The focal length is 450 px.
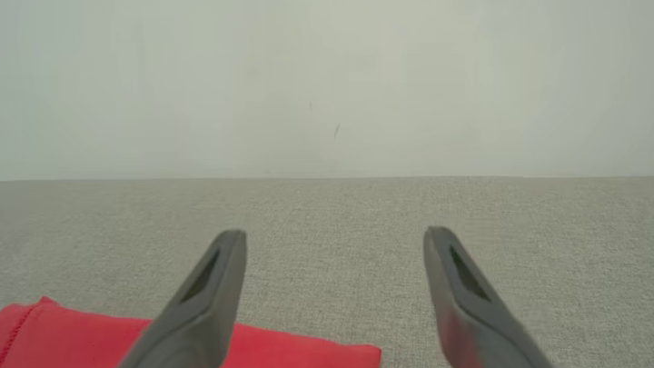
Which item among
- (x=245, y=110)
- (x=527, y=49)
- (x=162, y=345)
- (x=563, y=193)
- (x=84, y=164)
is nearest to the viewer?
(x=162, y=345)

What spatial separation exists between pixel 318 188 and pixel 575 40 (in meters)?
0.348

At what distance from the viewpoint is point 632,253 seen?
294mm

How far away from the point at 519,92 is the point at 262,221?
36.6 centimetres

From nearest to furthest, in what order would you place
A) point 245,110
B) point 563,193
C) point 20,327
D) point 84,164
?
point 20,327
point 563,193
point 245,110
point 84,164

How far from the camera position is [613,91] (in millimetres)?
525

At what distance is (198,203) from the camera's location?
1.440ft

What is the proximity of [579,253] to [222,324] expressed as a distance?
0.290 meters

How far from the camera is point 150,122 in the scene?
68.9 cm

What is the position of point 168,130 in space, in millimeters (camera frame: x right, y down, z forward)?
(-236, -79, 687)

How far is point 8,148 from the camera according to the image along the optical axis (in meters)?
0.772

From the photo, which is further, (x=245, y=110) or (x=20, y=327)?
(x=245, y=110)

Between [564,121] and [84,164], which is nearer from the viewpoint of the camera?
[564,121]

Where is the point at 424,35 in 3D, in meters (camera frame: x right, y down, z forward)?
(0.119, -0.178, 0.552)

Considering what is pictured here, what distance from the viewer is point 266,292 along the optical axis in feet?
0.978

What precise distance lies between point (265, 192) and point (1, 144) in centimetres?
58.8

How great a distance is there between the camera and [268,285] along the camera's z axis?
1.000ft

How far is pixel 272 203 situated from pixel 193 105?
30.5 cm

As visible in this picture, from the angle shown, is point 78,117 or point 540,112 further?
point 78,117

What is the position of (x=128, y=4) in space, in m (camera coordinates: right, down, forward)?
(-0.262, -0.236, 0.624)

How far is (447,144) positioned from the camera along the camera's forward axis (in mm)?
598

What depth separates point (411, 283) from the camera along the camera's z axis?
289 mm

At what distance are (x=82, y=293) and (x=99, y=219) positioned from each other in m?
0.118
